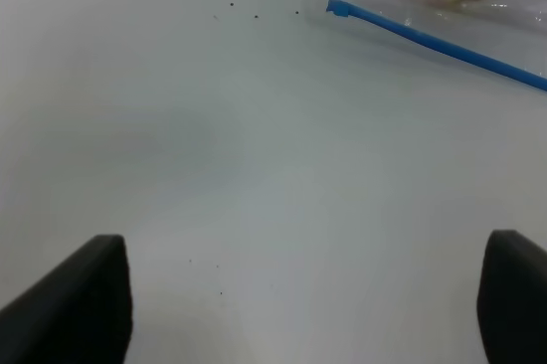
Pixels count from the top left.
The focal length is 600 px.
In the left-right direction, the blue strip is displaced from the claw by 0.039 meters right.
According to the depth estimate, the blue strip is 0.479 meters from the camera.
